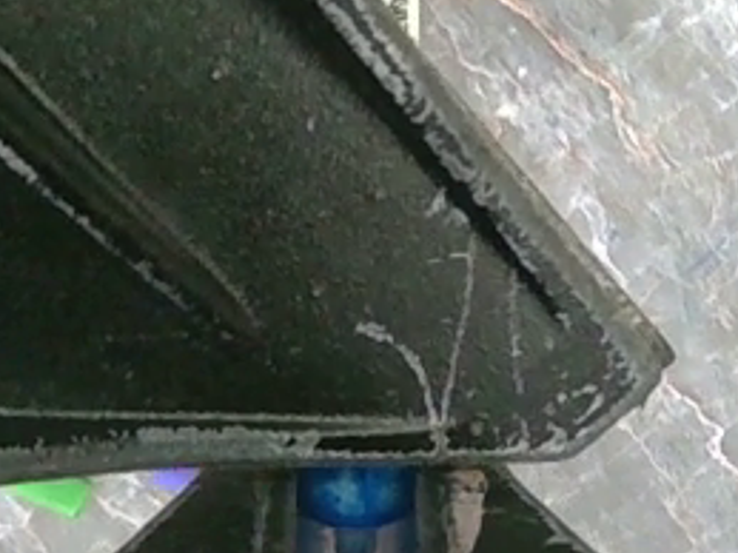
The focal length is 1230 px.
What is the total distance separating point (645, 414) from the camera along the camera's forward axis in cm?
33.5

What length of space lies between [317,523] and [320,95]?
0.035 meters

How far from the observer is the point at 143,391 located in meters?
0.093

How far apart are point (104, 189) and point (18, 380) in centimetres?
1.7

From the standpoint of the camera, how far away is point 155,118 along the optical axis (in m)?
0.082

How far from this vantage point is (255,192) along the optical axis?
0.087m

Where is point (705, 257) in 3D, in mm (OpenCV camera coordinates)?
(86, -5, 313)

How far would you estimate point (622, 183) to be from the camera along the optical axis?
0.309m

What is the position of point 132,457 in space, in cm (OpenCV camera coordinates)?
(-1.8, 1.4, 9.3)

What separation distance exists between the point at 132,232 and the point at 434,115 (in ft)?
0.074

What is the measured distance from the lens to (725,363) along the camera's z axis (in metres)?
0.324

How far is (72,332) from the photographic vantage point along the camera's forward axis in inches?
3.50

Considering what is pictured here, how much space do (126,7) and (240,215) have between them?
17 mm

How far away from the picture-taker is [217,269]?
0.293ft

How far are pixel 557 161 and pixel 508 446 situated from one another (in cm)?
21.4

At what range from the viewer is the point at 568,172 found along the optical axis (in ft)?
1.018

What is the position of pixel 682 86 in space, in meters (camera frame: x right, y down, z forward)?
(0.076, -0.046, 0.296)
